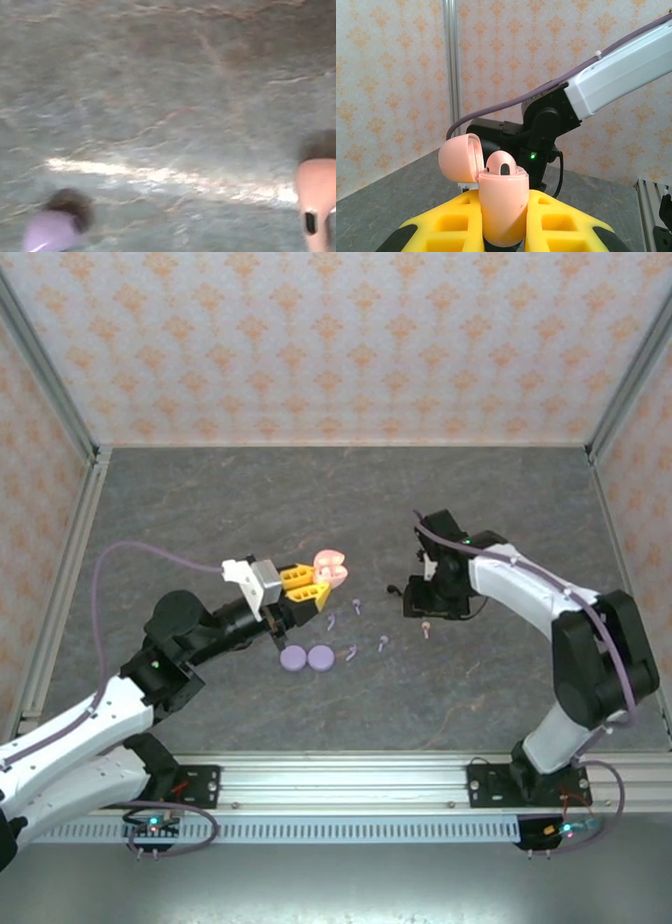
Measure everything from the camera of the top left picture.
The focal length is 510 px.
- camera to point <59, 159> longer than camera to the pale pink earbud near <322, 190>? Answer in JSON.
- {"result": true}
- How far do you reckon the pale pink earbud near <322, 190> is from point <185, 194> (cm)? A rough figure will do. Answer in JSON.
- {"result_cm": 4}
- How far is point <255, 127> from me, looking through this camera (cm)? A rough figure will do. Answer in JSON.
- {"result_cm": 14}
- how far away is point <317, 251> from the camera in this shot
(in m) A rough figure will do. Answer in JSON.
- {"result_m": 0.13}
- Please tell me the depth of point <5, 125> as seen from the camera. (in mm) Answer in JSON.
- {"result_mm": 163}
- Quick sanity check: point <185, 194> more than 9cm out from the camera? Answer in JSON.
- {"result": true}
